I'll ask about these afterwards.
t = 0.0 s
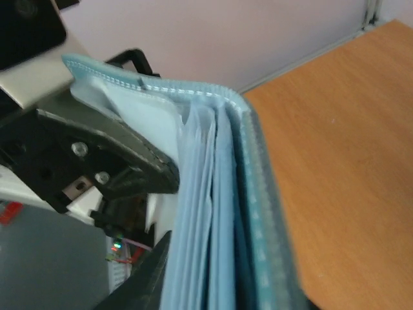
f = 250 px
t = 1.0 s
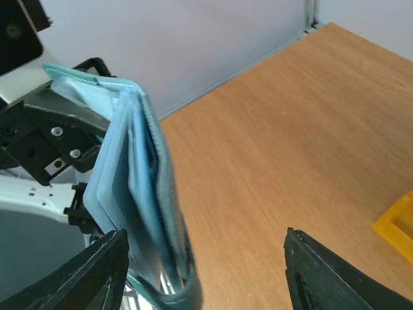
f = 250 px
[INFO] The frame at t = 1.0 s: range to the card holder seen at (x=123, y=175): 90 millimetres
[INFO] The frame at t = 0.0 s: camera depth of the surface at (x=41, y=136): 128 millimetres
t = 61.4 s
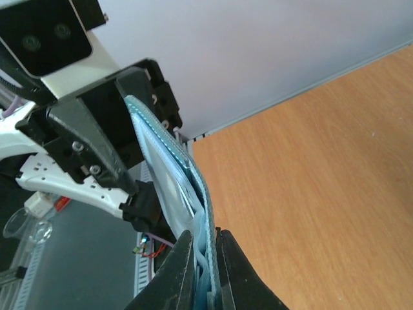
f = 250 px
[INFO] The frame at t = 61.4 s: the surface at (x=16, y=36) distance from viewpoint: 138 millimetres
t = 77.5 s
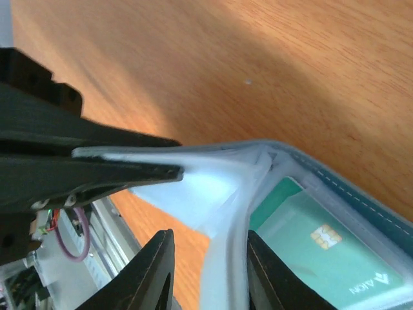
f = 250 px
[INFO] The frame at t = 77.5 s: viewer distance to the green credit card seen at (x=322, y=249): 93 millimetres
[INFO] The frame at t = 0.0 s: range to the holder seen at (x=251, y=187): 74 millimetres
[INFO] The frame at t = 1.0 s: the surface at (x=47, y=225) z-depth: 648 millimetres
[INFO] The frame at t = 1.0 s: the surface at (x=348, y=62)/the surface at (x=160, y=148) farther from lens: the surface at (x=348, y=62)
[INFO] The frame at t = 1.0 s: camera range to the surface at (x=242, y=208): 518 millimetres
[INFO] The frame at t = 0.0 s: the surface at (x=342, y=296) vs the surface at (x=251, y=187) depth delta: 305 millimetres
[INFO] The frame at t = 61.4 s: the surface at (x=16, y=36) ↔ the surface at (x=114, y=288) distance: 552 millimetres
